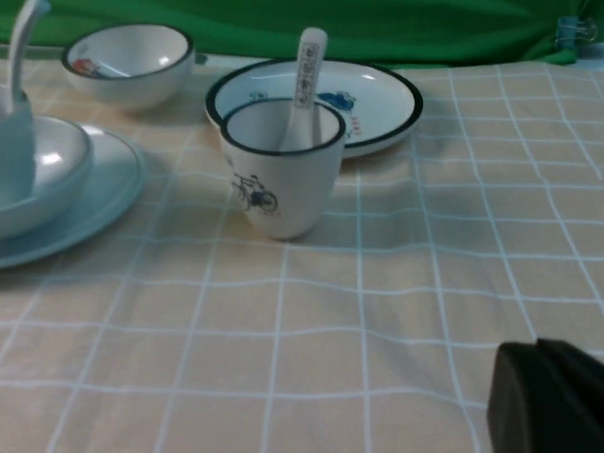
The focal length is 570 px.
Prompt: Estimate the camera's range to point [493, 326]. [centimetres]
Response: 31.9cm

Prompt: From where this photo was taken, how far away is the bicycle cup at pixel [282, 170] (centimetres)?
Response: 32.8cm

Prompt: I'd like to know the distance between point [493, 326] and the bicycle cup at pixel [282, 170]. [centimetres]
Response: 14.9cm

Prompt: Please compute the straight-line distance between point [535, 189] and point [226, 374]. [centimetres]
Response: 27.8cm

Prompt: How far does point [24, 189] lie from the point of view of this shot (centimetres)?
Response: 36.2cm

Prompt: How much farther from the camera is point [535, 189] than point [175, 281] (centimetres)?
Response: 8.4cm

